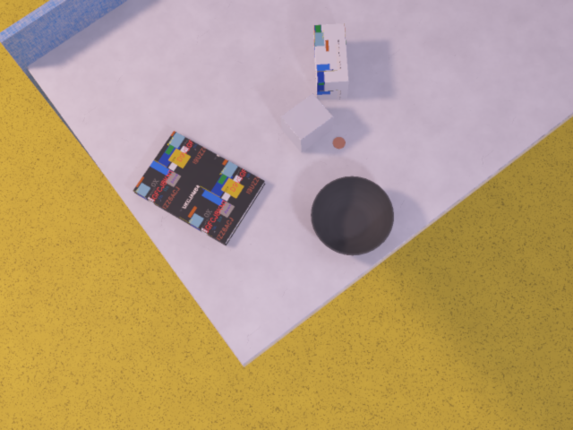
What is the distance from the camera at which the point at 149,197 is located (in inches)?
55.39

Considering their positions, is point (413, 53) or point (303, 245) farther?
point (413, 53)

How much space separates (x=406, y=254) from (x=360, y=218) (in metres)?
0.94

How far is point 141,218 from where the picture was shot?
1413mm

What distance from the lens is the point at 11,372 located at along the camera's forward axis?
223.6 centimetres

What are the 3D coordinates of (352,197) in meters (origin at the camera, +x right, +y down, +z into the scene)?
(0.125, -0.033, 1.398)

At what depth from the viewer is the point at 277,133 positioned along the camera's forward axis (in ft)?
4.77

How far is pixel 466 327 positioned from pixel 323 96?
1.07 metres

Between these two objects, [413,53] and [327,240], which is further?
[413,53]

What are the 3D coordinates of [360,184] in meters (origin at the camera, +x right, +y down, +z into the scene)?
(0.138, -0.058, 1.379)

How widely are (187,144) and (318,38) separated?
0.33 meters

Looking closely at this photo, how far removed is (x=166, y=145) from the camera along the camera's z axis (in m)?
1.44

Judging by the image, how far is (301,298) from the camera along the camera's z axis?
1.35m

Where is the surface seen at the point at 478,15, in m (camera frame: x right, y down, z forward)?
(0.393, -0.408, 1.515)

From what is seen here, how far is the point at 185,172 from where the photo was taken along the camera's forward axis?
55.88 inches

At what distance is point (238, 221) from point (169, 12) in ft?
1.62

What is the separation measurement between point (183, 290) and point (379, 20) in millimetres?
1124

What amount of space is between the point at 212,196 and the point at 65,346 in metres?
1.10

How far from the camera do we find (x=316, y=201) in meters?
1.36

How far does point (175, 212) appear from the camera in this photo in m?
1.40
